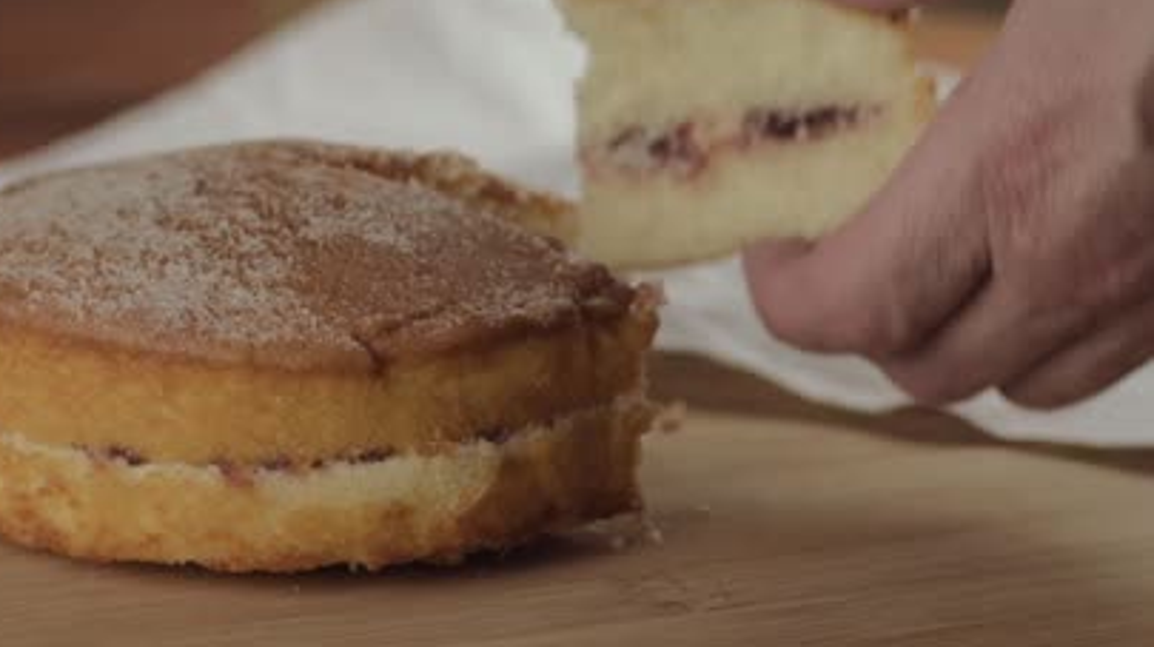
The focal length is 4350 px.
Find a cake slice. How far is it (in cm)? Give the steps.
Position in the image: (728, 106)
Edge pixels: (579, 101), (930, 109)
Span in pixels = sqrt((930 - 579)^2 + (109 - 101)^2) = 351 px
True span ≈ 9.7 cm
Distance = focal length * true span / span in pixels = 4350 * 9.7 / 351 = 120.2 cm
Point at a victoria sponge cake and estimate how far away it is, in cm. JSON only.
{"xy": [263, 360], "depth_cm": 100.0}
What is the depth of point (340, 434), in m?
1.00
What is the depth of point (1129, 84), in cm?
101.0
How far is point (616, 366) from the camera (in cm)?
104.4
